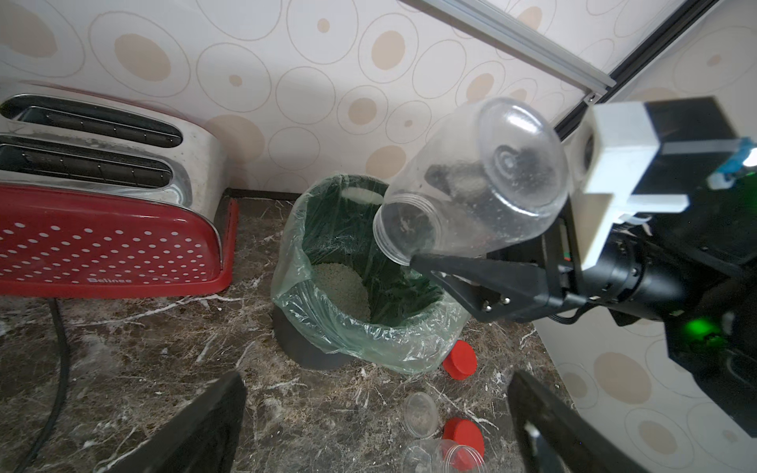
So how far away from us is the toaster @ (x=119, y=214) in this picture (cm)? About 27.1 centimeters.
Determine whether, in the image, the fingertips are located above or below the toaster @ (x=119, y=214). In the image, the fingertips are below the toaster @ (x=119, y=214).
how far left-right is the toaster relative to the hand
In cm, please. Something like 26.3 centimeters to the left.
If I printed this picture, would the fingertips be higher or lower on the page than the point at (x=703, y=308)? In the picture, the fingertips appear lower than the point at (x=703, y=308).
